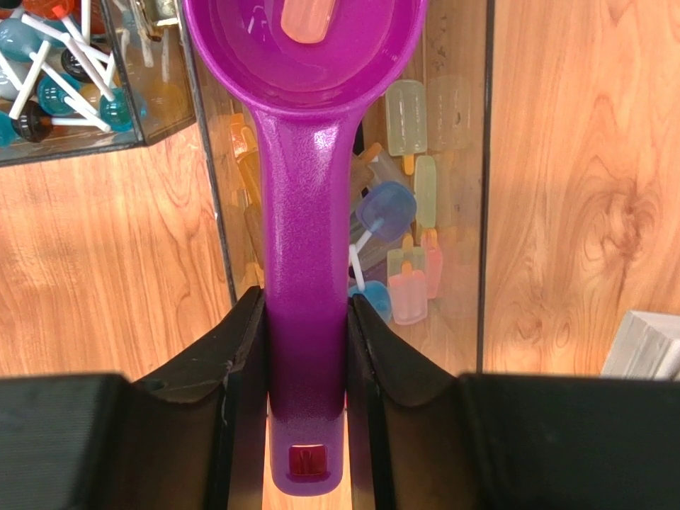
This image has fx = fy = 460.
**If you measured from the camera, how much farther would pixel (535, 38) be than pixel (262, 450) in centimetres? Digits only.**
6.6

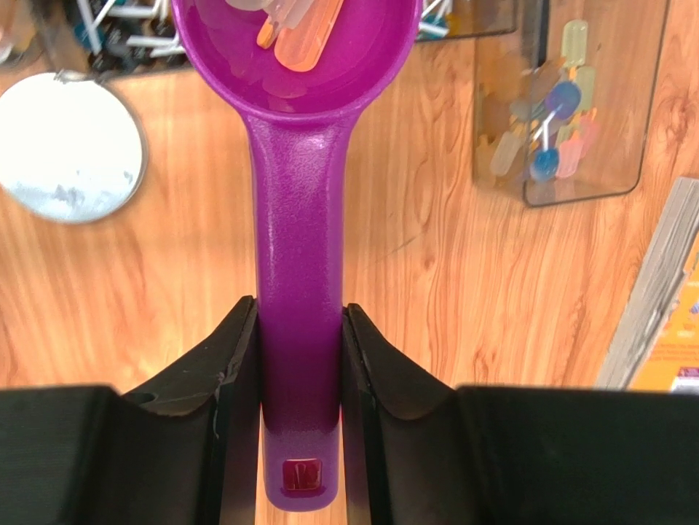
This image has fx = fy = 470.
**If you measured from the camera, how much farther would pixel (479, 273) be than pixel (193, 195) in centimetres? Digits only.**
7.3

